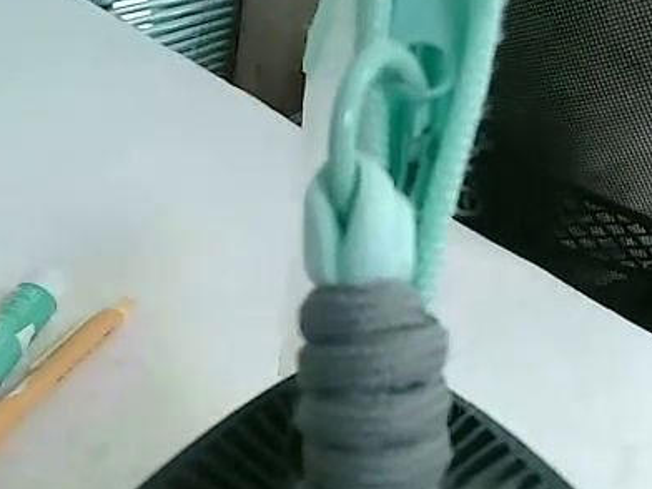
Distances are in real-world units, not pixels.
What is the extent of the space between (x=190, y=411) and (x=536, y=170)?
0.518 meters

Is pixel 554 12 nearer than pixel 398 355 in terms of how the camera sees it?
No

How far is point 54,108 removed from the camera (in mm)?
505

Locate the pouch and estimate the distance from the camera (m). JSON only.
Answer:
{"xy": [428, 34], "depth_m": 0.113}

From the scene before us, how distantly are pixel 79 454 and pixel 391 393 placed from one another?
9.99 inches

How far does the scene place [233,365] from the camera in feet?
1.241

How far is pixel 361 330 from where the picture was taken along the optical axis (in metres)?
0.098

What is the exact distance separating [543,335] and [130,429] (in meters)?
0.263

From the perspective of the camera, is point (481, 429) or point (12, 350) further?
point (12, 350)

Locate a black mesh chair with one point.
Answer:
[644, 102]

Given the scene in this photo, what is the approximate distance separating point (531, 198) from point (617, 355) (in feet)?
1.058

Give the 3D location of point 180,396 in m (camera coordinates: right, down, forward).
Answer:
(-0.067, 0.071, 0.354)

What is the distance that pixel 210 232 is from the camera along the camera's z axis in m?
0.455

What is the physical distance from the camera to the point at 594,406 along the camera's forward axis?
43.1cm

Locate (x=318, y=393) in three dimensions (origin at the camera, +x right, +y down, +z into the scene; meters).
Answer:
(-0.001, 0.020, 0.101)

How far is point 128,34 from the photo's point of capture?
24.24 inches

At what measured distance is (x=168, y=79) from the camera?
579 mm

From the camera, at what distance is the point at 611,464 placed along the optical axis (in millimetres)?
396

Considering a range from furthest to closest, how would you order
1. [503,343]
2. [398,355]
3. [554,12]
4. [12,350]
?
[554,12], [503,343], [12,350], [398,355]
